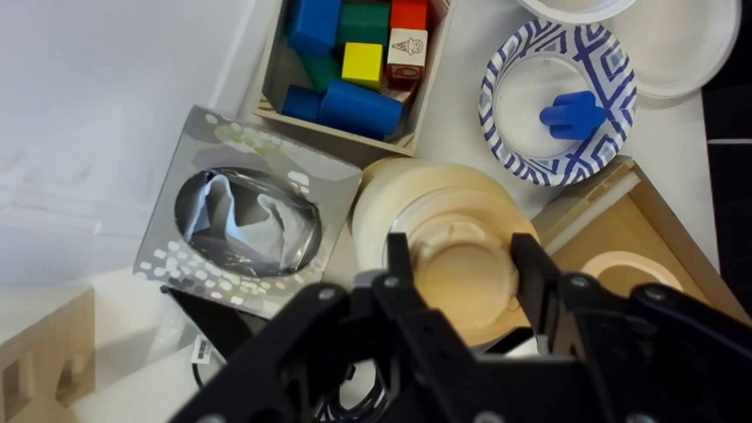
<question>Judging by the image, how wide do you think the tissue box seen at (257, 195) is? In inches, please.</question>
<answer>4.4 inches</answer>
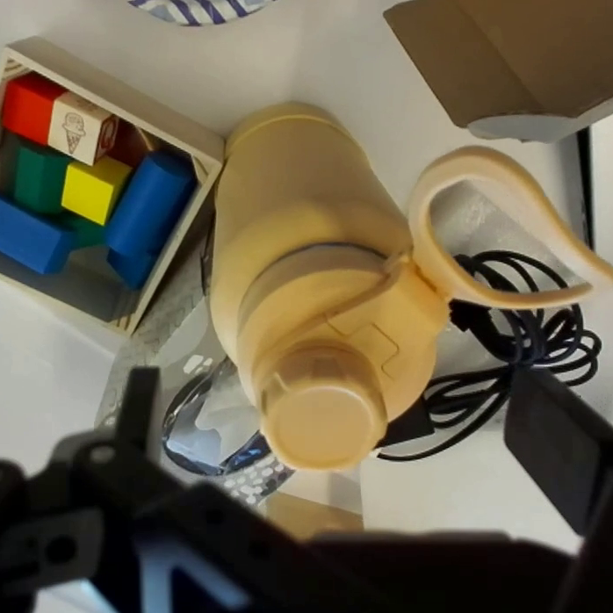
<question>Judging by the image, how wide do you think the round lid seen at (325, 420) is? In inches, please.</question>
<answer>1.5 inches</answer>
